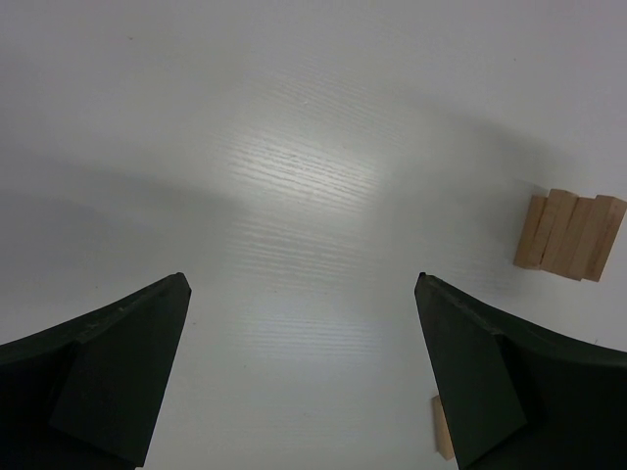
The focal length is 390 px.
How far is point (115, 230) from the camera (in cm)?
24.7
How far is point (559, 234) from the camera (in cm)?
35.7
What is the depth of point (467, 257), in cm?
36.8
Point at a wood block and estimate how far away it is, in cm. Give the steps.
Position in the image: (536, 205)
Edges: (522, 266), (537, 195)
Size in pixels = √((537 − 522)² + (266 − 195)²) = 73 px
Actual size ≈ 7.3 cm
Distance from the camera = focal length × actual size ÷ size in pixels = 390 × 7.3 ÷ 73 = 39.0 cm
